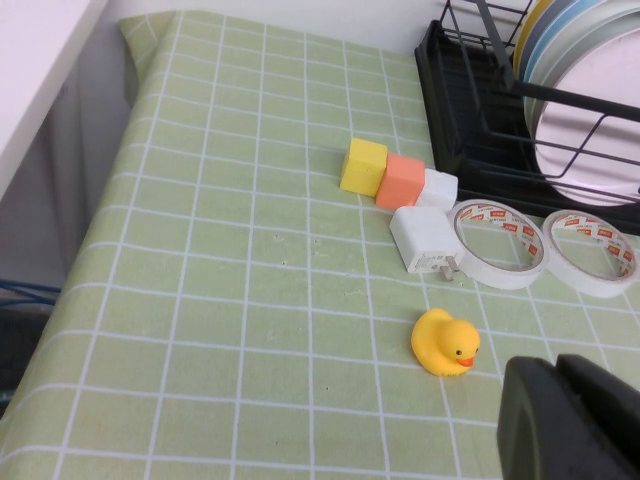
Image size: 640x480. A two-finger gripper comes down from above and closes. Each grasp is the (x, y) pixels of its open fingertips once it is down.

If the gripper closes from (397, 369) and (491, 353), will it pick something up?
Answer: Yes

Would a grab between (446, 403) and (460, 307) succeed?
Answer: Yes

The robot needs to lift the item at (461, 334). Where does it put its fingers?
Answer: [[404, 303], [476, 397]]

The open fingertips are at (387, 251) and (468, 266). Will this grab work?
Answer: Yes

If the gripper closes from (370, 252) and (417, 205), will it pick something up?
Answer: No

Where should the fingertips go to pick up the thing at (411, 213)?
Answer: [[392, 212], [465, 276]]

